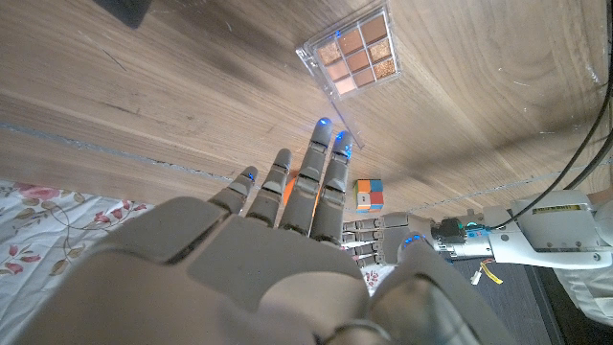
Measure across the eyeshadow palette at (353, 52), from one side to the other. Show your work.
Real size ≈ 6.6 cm
Edges: (338, 23), (372, 85)
Size in the image = √((372 − 338)² + (85 − 23)²) = 71 px
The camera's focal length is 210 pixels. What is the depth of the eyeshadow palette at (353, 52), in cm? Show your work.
Distance = focal length × real size / size in the image = 210 × 6.6 / 71 = 19.5 cm
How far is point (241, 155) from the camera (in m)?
0.347
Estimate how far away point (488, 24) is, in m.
0.172
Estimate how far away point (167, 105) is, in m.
0.247
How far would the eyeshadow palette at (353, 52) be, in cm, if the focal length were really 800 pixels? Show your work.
Distance = focal length × real size / size in the image = 800 × 6.6 / 71 = 74.4 cm
